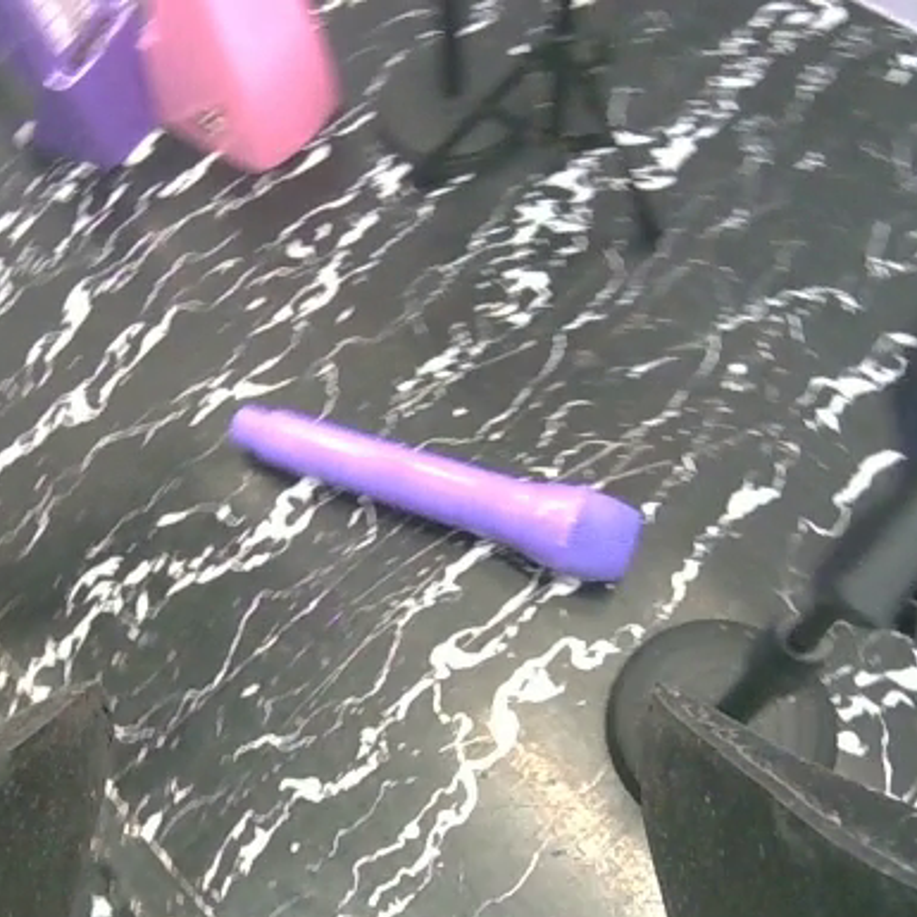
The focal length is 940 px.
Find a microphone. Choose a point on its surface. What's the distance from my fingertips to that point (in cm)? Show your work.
Where the fingertips would meet: at (368, 705), depth ~ 14.9 cm
Microphone: at (439, 487), depth ~ 49.9 cm
Forward = object depth - fingertip depth = 49.9 - 14.9 = 35.0 cm
Right of the fingertips ~ 3.4 cm
Down from the fingertips ~ -7.0 cm
Total distance = sqrt(forward**2 + right**2 + down**2) = sqrt(35.0**2 + 3.4**2 + (-7.0)**2) = 35.9 cm
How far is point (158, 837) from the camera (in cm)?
48.4
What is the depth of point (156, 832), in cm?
48.4
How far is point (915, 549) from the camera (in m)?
0.213
